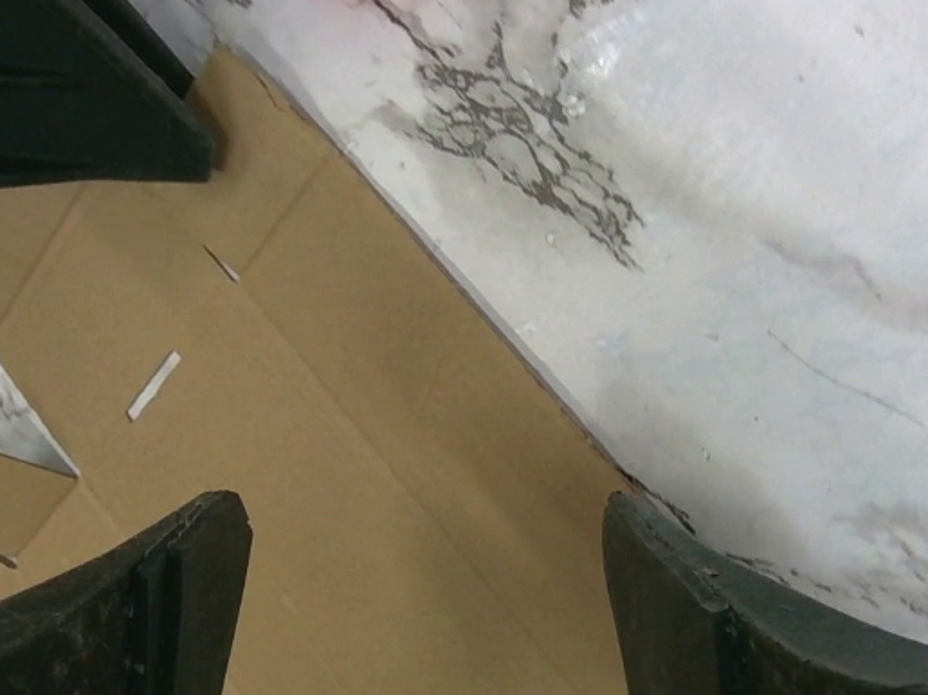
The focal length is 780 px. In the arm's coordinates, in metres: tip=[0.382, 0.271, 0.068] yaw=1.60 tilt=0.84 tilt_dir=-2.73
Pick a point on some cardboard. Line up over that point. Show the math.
Cardboard: at (341, 398)
Going straight down, the gripper lands at: (507, 463)
Offset right in the image ≈ -0.047 m
Offset up in the image ≈ 0.015 m
Image right, in the arm's axes = (cos(yaw), sin(yaw)) = (cos(1.60), sin(1.60)) = (-0.029, 1.000)
Image up, in the arm's axes = (-sin(yaw), cos(yaw)) = (-1.000, -0.029)
Move = offset right * image right + offset up * image up = -0.047 * (-0.029, 1.000) + 0.015 * (-1.000, -0.029) = (-0.014, -0.047) m
New position = tip + move = (0.382, 0.271) + (-0.014, -0.047) = (0.368, 0.224) m
Distance to move = sqrt((-0.014)^2 + (-0.047)^2) = 0.049 m
Already lined up (within 0.02 m)? 0.049 >= 0.02, so no
